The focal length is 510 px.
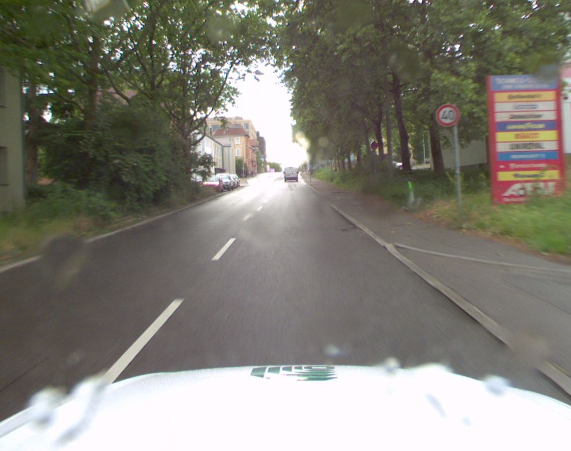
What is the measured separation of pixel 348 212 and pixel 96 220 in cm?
874

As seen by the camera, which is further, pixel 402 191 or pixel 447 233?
pixel 402 191

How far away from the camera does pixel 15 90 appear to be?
21517mm

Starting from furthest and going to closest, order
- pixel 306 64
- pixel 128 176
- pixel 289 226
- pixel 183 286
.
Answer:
pixel 306 64
pixel 128 176
pixel 289 226
pixel 183 286

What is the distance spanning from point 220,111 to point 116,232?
25585 millimetres

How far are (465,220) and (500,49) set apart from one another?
8.25m

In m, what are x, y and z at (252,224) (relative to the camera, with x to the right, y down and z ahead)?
(-0.99, -0.05, 15.36)

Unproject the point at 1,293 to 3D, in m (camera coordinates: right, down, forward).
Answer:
(-3.75, 0.87, 6.95)

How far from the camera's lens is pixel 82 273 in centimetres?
827

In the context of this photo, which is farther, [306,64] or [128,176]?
[306,64]

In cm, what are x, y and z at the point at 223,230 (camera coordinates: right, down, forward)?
(-168, 11, 1404)

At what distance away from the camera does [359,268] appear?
824 centimetres

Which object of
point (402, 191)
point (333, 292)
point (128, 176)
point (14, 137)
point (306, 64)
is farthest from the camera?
point (306, 64)

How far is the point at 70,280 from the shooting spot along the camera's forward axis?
7699 millimetres

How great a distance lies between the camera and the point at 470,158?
3780 cm

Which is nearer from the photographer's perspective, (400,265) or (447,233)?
(400,265)

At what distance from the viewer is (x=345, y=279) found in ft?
24.4

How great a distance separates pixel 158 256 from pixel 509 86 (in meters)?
10.1

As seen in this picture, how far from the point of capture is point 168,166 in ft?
66.8

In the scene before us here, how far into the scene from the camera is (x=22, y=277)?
26.3ft

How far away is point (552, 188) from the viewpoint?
13632 mm

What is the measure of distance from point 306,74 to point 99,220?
19.6m

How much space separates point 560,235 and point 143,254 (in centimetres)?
764
